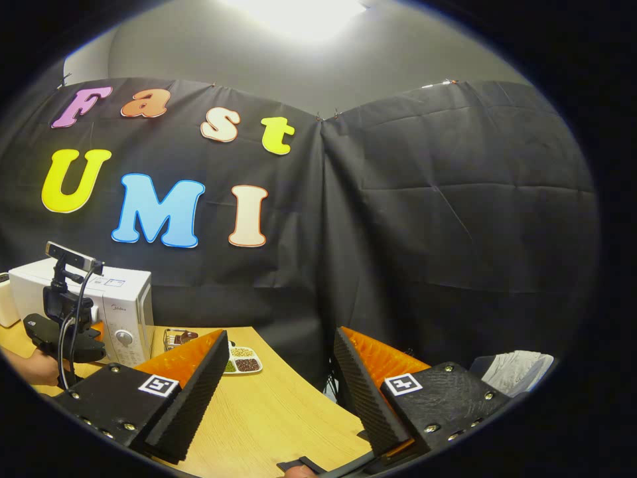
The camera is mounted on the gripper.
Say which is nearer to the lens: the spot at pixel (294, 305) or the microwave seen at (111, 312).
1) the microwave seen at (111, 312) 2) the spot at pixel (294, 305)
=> 1) the microwave seen at (111, 312)
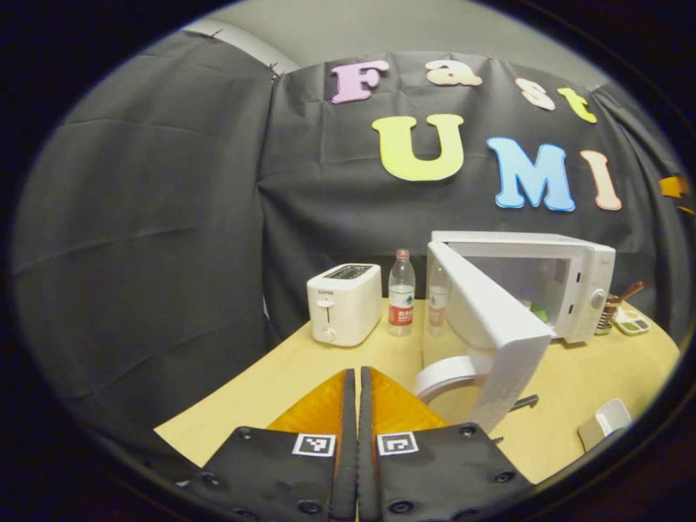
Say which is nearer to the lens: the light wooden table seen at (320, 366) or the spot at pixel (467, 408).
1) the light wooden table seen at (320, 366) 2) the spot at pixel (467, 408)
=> 2) the spot at pixel (467, 408)
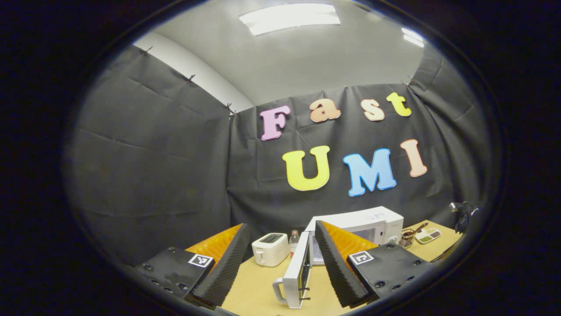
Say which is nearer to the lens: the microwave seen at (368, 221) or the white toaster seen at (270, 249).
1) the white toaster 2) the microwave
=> 2) the microwave
